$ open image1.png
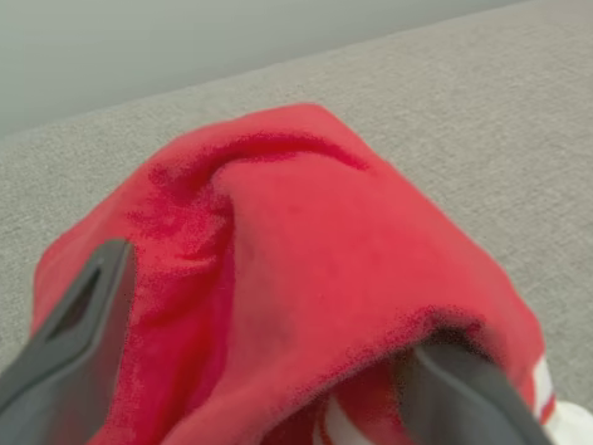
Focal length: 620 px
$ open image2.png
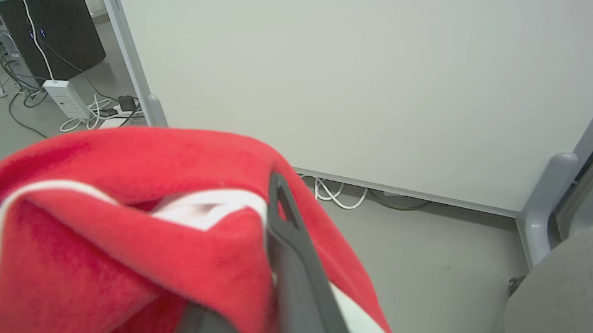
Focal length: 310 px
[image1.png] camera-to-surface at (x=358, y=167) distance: 12cm
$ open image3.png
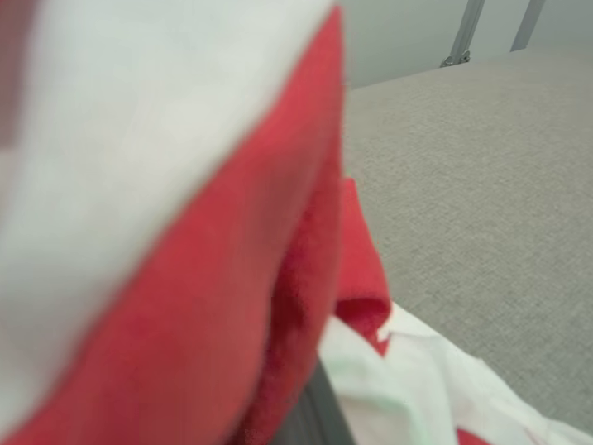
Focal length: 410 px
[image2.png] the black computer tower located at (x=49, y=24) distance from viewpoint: 151cm
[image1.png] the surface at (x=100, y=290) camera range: 9cm
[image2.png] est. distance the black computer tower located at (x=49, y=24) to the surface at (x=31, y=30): 11cm
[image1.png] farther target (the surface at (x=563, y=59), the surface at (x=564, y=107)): the surface at (x=563, y=59)
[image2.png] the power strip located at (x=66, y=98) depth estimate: 109cm
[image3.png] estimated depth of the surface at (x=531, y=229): 28cm
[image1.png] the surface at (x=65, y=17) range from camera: 60cm
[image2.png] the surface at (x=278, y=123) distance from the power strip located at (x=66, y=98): 93cm
